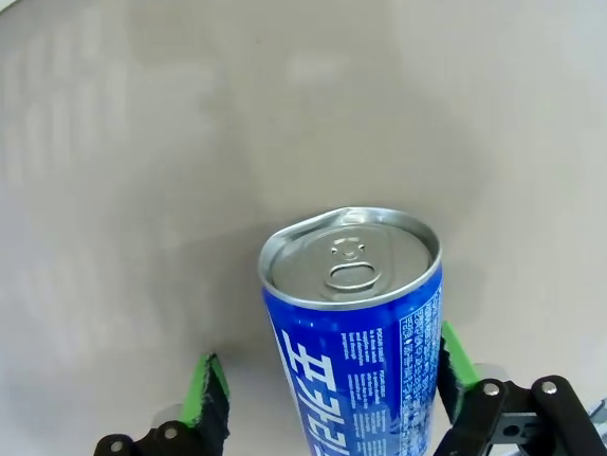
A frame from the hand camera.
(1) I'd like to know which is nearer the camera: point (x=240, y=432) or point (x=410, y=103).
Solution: point (x=410, y=103)
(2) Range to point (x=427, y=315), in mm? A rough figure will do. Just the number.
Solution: 100
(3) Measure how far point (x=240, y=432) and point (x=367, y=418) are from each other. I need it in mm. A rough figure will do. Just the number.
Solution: 93
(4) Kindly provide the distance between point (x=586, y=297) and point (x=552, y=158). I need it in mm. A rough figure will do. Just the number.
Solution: 96
